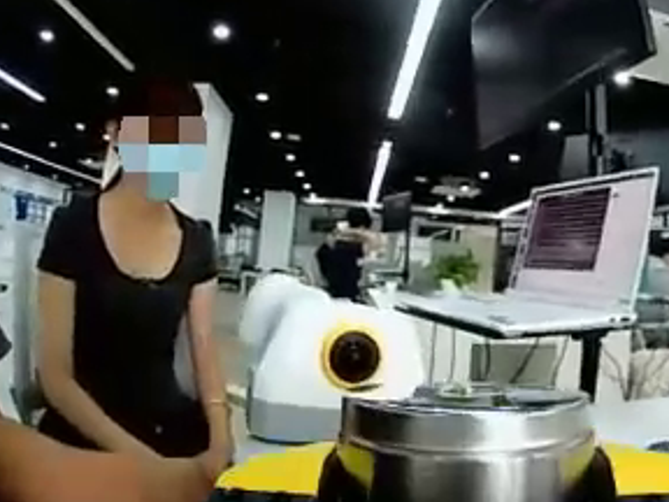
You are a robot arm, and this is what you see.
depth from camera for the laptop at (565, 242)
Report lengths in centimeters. 81.3 cm.
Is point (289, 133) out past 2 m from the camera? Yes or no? Yes.
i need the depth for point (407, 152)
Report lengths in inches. 206.6 in.
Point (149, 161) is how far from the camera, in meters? 0.825 m.
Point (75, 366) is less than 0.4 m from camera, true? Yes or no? No.
